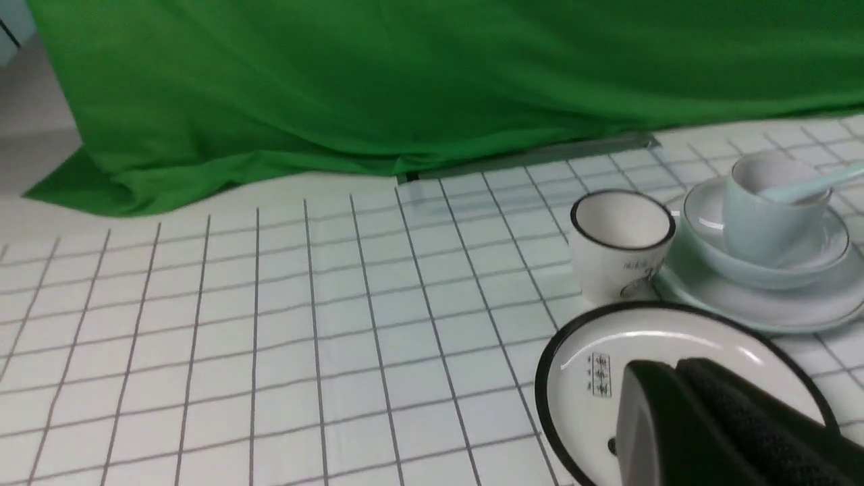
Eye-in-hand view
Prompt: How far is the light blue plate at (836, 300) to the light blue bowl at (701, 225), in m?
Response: 0.117 m

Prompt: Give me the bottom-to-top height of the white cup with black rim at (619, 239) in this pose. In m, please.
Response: 0.079 m

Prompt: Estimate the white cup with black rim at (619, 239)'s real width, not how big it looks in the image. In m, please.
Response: 0.071 m

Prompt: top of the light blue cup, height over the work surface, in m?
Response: 0.092 m

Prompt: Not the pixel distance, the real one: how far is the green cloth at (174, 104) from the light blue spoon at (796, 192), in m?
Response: 0.565 m

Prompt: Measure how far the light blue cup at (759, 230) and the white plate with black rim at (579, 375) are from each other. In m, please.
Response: 0.181 m

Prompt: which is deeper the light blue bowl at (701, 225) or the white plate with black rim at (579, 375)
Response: the light blue bowl

